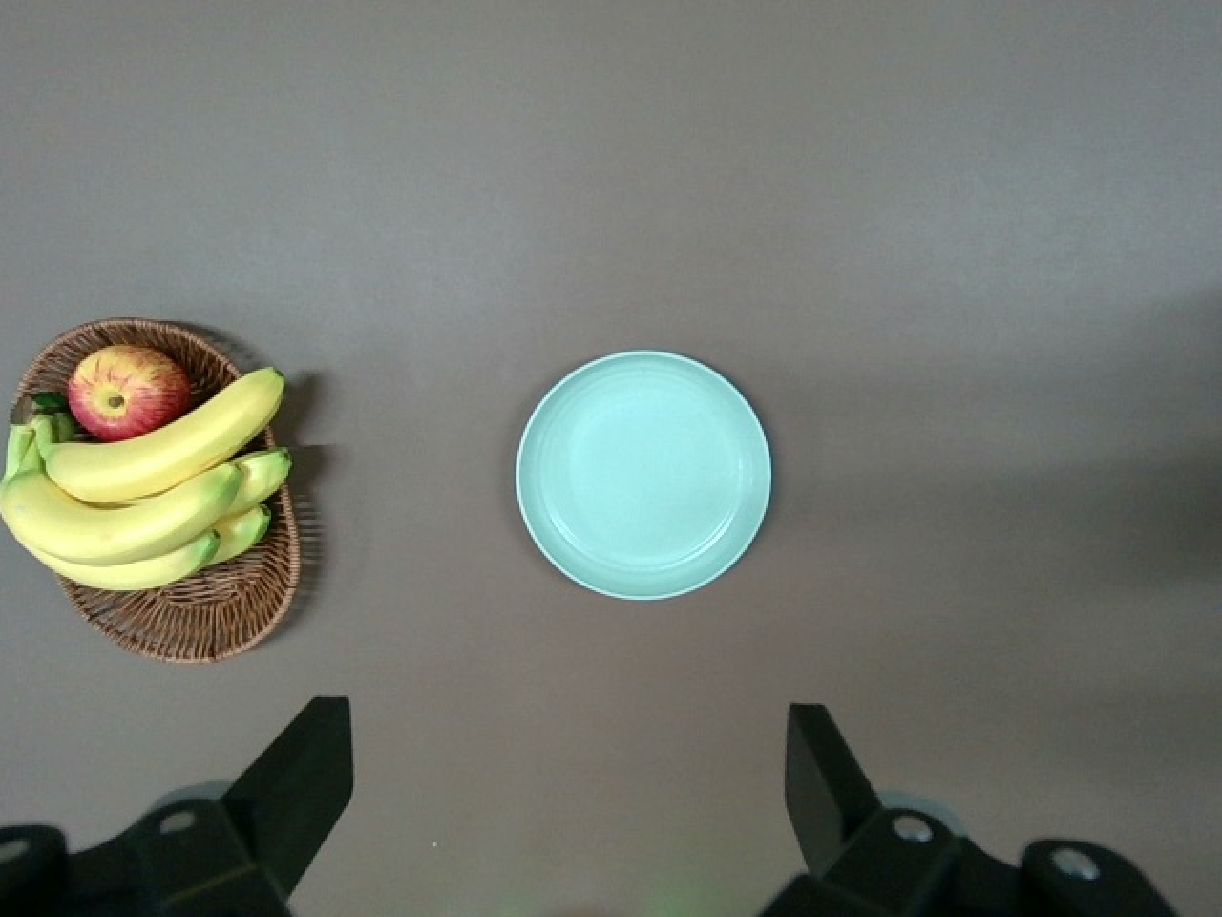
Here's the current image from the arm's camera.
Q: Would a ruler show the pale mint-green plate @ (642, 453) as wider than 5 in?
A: yes
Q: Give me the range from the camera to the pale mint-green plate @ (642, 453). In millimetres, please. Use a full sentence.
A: Looking through the camera, the pale mint-green plate @ (642, 453) is about 596 mm away.
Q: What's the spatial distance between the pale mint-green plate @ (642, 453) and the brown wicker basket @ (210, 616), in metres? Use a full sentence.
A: Measured point to point, the pale mint-green plate @ (642, 453) and the brown wicker basket @ (210, 616) are 0.385 m apart.
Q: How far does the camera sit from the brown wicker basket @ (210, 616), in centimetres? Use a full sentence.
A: Looking through the camera, the brown wicker basket @ (210, 616) is about 61.4 cm away.
